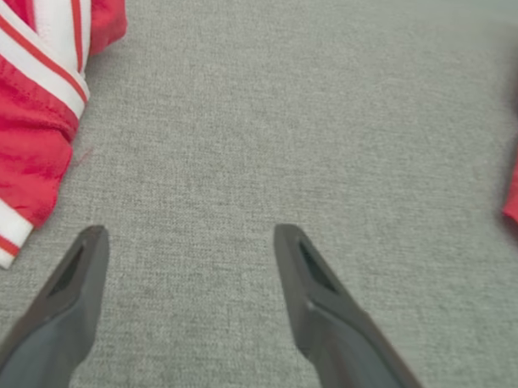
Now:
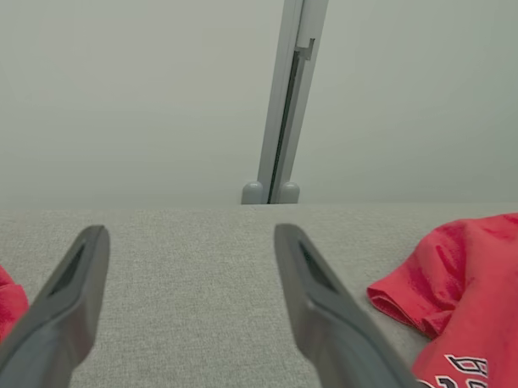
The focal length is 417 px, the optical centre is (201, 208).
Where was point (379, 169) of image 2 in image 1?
out of view
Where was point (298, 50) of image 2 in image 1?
out of view
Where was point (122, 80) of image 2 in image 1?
out of view
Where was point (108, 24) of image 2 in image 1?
out of view
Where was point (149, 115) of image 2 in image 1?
out of view
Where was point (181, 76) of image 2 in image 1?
out of view
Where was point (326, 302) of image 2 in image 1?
on the gripper
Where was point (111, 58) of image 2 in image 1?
out of view
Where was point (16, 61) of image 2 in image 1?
out of view
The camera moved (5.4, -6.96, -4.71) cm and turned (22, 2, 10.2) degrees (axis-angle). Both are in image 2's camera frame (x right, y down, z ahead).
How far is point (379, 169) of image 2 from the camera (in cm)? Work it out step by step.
Same point in image 1: out of view, so can't triangulate
Depth ~ 81.4 cm
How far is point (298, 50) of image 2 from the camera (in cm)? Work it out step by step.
Same point in image 1: out of view, so can't triangulate
Depth ~ 68.6 cm
